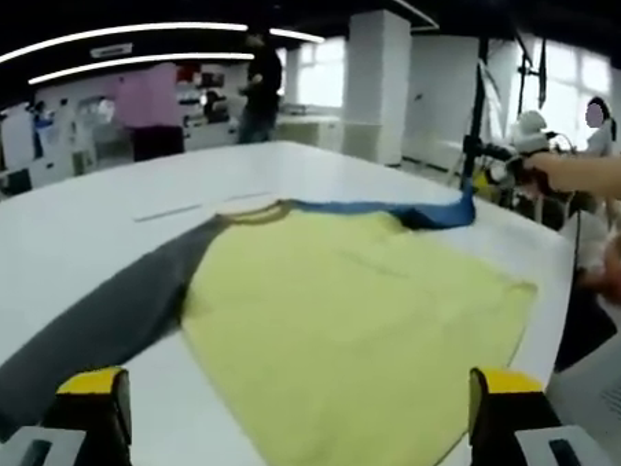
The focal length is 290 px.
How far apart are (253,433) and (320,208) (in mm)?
395

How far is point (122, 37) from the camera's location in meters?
3.820

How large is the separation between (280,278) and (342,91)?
194.80 inches

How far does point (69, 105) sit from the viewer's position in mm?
3923

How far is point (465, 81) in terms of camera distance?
12.804ft

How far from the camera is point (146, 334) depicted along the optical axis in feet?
0.703

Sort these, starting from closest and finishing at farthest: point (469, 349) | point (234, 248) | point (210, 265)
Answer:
1. point (469, 349)
2. point (210, 265)
3. point (234, 248)

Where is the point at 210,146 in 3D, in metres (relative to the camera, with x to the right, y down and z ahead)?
(-0.830, -0.738, 2.289)

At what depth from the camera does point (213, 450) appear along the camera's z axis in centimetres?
13.6

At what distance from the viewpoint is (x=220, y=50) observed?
516.3 centimetres

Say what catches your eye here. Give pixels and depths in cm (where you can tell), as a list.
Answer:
- table [175,211]: 48.2 cm
- white tabletop [11,242]

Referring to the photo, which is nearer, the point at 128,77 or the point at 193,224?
the point at 193,224

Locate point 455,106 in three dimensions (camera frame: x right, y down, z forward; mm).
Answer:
(2447, -2151, 4165)

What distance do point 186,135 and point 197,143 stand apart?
12.0 cm

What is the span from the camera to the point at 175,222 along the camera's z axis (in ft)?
1.435

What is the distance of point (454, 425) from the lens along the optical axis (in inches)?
6.06

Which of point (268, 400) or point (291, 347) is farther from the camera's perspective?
point (291, 347)

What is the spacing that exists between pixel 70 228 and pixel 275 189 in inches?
16.77
